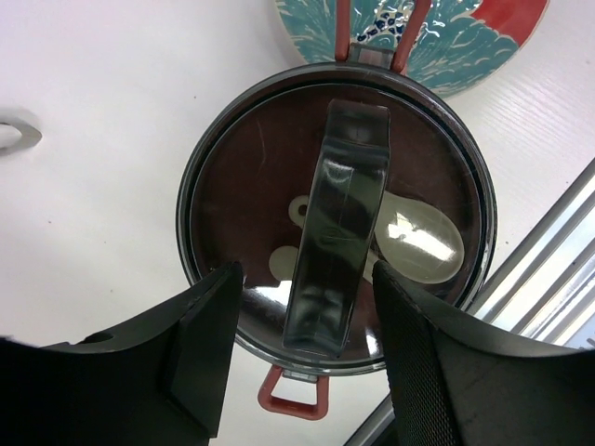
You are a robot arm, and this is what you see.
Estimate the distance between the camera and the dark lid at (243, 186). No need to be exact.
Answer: around 17 centimeters
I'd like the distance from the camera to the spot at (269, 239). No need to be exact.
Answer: around 18 centimeters
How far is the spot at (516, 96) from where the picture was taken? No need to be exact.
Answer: around 30 centimeters
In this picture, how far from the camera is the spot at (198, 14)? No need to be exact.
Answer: around 31 centimeters
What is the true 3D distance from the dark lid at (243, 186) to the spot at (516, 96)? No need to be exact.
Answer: around 27 centimeters
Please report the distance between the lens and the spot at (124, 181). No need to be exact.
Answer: around 35 centimeters
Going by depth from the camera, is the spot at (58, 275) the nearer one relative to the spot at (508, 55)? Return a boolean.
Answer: false
